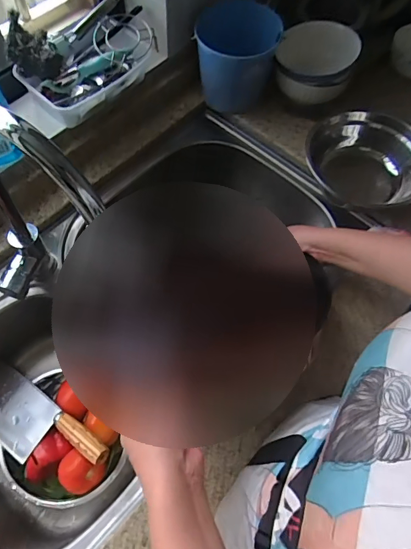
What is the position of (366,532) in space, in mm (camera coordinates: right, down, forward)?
(76, 123, 207)

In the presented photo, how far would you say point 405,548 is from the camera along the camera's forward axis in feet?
0.626

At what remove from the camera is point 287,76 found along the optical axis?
0.769 meters

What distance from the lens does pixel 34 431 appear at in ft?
2.105

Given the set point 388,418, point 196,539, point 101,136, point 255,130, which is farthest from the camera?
point 255,130

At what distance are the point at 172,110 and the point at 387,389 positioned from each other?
2.269 ft

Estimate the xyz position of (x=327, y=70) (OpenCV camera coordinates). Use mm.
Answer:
(255, -431, 918)

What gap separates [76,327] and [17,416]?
0.168 meters

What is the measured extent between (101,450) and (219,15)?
0.746 meters

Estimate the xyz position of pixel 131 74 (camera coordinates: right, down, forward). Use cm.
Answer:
(-12.6, -33.8, 70.5)

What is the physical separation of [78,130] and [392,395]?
642 millimetres

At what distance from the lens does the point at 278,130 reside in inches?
31.67

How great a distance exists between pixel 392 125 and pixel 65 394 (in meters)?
0.723

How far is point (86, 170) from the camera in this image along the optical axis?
2.397 ft

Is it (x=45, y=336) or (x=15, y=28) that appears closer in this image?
(x=15, y=28)

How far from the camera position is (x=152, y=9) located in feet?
2.313

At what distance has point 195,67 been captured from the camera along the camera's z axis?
79.7 centimetres

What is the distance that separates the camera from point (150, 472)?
36.0 cm

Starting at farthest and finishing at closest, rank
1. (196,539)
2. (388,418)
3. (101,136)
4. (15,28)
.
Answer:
(101,136) → (15,28) → (196,539) → (388,418)

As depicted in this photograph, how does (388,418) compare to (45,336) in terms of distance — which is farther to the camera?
(45,336)

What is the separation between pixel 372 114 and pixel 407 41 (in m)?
0.279

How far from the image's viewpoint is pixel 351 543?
0.685 ft

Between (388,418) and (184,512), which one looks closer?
(388,418)
